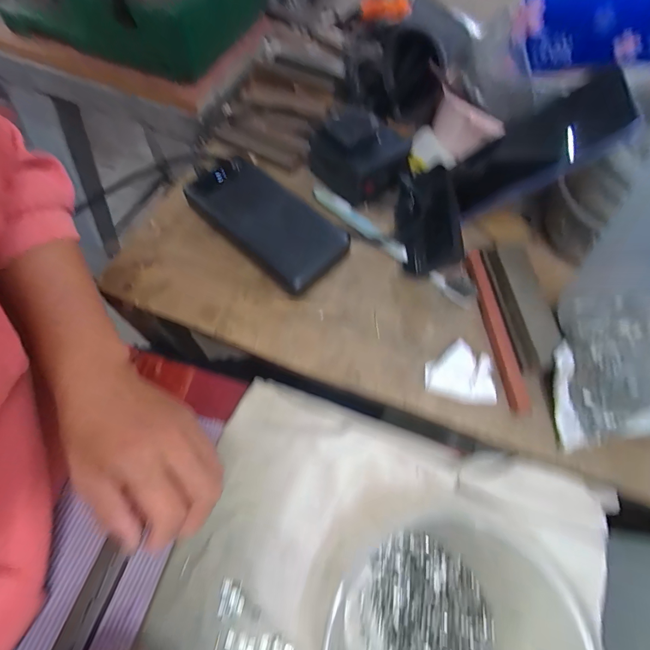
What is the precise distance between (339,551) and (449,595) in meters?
0.079

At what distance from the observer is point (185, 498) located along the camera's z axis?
21.3 centimetres

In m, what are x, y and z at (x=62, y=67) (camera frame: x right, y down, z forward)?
(-0.388, -0.380, 0.512)

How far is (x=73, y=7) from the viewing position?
1.526 ft

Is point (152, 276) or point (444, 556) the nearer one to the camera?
point (444, 556)

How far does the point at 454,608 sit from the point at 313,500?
11.5cm

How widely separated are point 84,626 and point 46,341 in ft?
0.588

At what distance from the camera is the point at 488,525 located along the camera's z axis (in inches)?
9.99

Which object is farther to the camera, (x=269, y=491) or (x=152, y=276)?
(x=152, y=276)

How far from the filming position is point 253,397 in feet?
0.951

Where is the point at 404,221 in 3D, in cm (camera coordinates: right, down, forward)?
(7.8, -10.2, 34.1)

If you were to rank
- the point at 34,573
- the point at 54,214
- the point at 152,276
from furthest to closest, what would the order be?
the point at 152,276, the point at 54,214, the point at 34,573

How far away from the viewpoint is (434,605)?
0.763 feet

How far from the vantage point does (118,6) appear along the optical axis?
427mm

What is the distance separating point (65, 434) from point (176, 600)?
0.131 m

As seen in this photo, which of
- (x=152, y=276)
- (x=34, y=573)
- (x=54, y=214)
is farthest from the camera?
(x=152, y=276)

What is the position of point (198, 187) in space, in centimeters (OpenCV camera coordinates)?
(-11.9, -12.8, 32.5)

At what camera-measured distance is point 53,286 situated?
0.240 metres

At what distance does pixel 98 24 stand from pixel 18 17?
153mm

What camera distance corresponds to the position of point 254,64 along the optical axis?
0.415 metres

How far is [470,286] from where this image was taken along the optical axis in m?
0.305

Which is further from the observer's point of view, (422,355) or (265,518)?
(422,355)

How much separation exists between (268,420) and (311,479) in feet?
0.186
